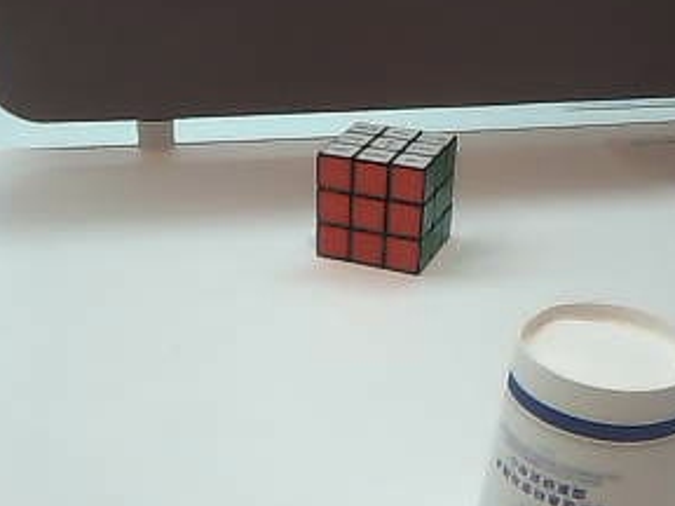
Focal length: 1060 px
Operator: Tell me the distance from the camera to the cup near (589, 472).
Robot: 28.8 cm
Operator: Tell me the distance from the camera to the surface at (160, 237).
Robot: 56.4 cm
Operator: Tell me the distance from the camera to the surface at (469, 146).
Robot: 70.4 cm
